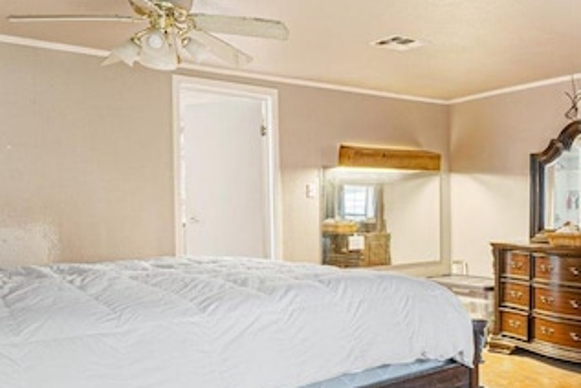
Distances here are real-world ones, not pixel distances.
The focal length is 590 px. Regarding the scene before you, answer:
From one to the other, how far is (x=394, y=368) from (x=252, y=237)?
9.22 feet

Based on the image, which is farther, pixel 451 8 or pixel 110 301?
pixel 451 8

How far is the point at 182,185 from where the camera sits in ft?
15.0

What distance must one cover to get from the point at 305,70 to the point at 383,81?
775 millimetres

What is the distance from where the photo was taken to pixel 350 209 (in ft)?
17.7

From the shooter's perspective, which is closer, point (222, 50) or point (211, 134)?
point (222, 50)

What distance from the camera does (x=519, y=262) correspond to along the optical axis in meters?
4.65

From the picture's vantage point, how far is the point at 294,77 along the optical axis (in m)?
4.99

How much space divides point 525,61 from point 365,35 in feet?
4.48

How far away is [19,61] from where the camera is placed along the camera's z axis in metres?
4.05

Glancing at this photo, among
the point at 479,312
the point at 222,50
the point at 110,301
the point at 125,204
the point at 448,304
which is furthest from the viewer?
the point at 479,312

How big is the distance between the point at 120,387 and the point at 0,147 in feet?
8.95

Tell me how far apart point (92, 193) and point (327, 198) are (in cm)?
192

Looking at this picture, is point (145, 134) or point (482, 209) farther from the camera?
point (482, 209)

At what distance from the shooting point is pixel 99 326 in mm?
1770

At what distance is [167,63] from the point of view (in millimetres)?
2914

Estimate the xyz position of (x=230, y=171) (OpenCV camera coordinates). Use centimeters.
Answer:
(-48, -18, 512)

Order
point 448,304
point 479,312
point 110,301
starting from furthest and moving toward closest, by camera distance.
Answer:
point 479,312, point 448,304, point 110,301

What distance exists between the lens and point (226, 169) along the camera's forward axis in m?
5.13

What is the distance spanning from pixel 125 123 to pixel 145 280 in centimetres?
214

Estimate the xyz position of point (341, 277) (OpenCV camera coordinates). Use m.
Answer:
(0.21, 0.34, 2.36)

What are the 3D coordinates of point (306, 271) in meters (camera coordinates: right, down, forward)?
(0.08, 0.35, 2.63)

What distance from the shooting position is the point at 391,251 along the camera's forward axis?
5549 millimetres
